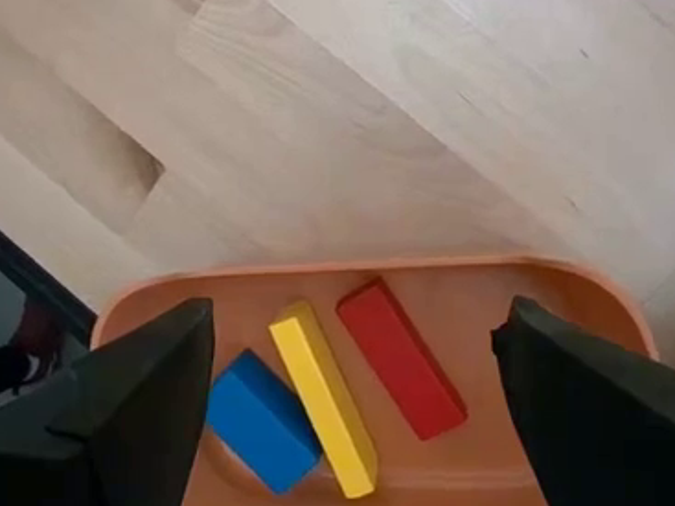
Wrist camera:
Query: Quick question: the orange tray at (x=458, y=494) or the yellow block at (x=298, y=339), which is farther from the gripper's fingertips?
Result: orange tray
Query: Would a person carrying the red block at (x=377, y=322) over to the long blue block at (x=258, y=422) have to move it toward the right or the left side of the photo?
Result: left
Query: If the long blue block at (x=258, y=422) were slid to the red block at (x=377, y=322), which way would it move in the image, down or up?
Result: up
